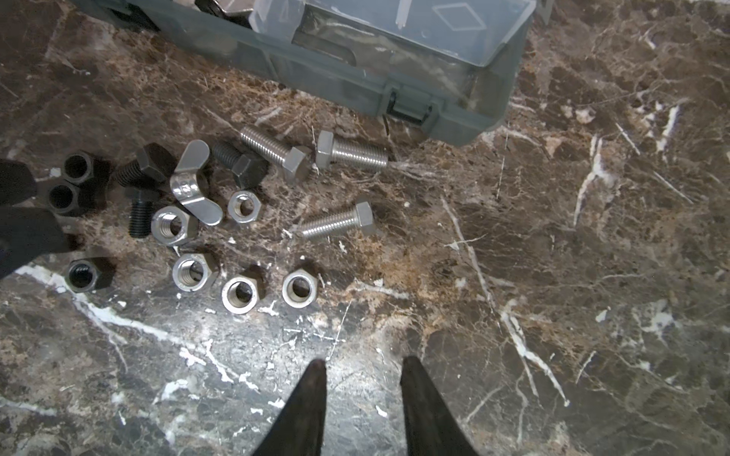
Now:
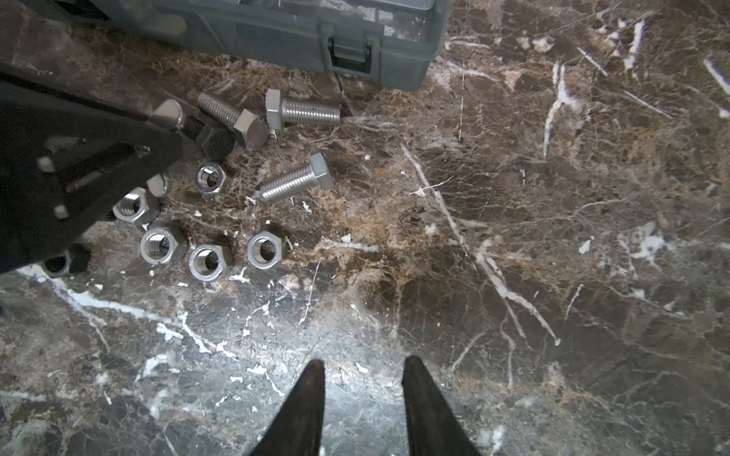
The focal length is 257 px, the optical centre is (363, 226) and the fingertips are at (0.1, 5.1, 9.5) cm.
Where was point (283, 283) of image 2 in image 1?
[311, 320]
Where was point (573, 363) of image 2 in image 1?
[579, 424]
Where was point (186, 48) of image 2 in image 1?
[234, 68]
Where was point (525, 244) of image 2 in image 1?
[547, 308]
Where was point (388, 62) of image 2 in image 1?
[444, 124]
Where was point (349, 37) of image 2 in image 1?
[414, 99]
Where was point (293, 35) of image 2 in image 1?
[358, 86]
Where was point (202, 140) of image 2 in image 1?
[239, 169]
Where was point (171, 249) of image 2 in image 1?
[205, 277]
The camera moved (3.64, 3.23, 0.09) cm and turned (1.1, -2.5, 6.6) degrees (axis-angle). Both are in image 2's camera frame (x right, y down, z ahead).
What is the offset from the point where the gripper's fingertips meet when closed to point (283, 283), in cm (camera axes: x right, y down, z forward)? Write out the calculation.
In image 1: (311, 320)
Lens distortion: small
Corrected for the turn = (311, 320) rotated by (-1.1, 2.5, -6.6) degrees = (334, 330)
Shift in x = 334 - 283 = 51 px
Pixels from centre = 334 - 363 = -29 px
Depth = (focal length * move right - pixels from centre * move ahead) / shift = (257 * 3.64 - (-29) * 0.09) / 51 = (935.48 - (-2.61)) / 51 = 938.09 / 51 = 18.4 cm
Right of the camera ~ -5.7 cm
Down from the camera ~ 3.8 cm
From the fingertips = (right, down, depth) - fingertips = (-5.7, 3.8, 18.4) - (0.1, 5.1, 9.5) = (-5.8, -1.3, 8.9) cm
Between the fingers? no
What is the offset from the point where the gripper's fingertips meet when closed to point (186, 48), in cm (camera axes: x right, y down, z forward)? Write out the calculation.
In image 1: (234, 68)
Lens distortion: small
Corrected for the turn = (234, 68) rotated by (-1.1, 2.5, -6.6) degrees = (233, 93)
Shift in x = 233 - 186 = 47 px
Pixels from centre = 233 - 363 = -130 px
Depth = (focal length * move right - pixels from centre * move ahead) / shift = (257 * 3.64 - (-130) * 0.09) / 47 = (935.48 - (-11.7)) / 47 = 947.18 / 47 = 20.2 cm
Right of the camera ~ -14.0 cm
Down from the camera ~ -13.1 cm
From the fingertips = (right, down, depth) - fingertips = (-14.0, -13.1, 20.2) - (0.1, 5.1, 9.5) = (-14.1, -18.2, 10.7) cm
Between the fingers? no
